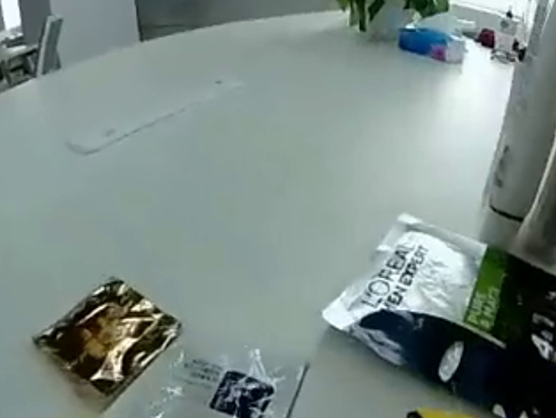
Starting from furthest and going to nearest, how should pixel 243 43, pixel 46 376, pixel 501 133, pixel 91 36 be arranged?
pixel 91 36, pixel 243 43, pixel 501 133, pixel 46 376

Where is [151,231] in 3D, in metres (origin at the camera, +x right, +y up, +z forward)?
(-0.085, -0.014, 0.241)

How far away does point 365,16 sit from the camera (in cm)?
87.9

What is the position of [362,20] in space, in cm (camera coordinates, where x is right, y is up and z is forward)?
(22.4, 50.3, 88.9)

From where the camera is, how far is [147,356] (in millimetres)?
161

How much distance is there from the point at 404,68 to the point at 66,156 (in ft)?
1.915

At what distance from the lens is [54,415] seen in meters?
0.130

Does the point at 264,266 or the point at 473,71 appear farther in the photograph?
the point at 473,71

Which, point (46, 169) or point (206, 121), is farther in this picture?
point (206, 121)

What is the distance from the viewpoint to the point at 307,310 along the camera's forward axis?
0.188 meters

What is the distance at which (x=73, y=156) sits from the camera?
1.131 feet

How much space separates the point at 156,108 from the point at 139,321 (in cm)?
33.3

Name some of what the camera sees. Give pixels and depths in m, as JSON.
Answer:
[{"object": "desk", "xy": [222, 178], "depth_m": 0.297}]

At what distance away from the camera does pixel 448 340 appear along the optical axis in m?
0.163

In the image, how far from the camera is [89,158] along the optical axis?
0.337 m

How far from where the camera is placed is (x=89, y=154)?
34.5 cm

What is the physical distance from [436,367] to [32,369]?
20.0 centimetres

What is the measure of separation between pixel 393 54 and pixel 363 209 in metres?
0.632
